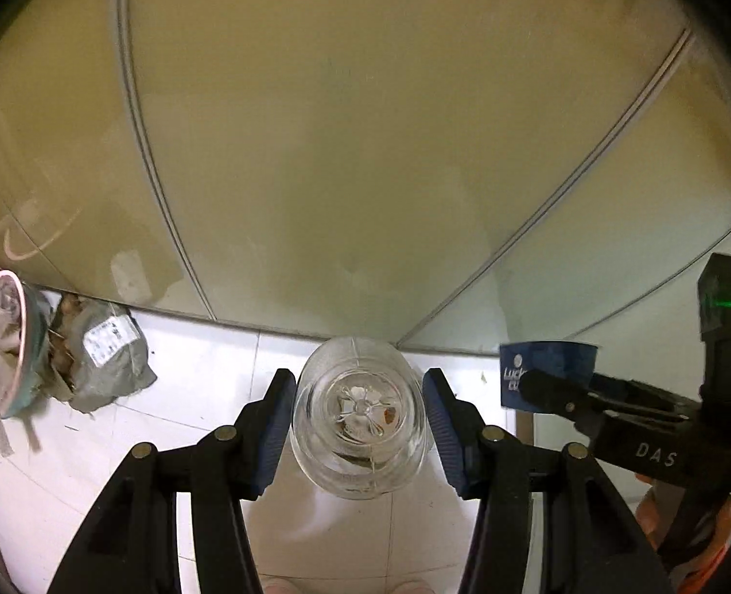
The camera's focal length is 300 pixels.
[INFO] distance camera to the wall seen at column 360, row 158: 20.1 centimetres.
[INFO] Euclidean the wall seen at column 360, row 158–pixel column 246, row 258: 19.2 centimetres.
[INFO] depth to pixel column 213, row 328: 51.4 centimetres.
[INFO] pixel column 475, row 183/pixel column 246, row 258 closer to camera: Pixel column 475, row 183.
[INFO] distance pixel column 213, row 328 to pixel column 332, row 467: 50.8 centimetres.
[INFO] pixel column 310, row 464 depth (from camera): 8.8 centimetres.
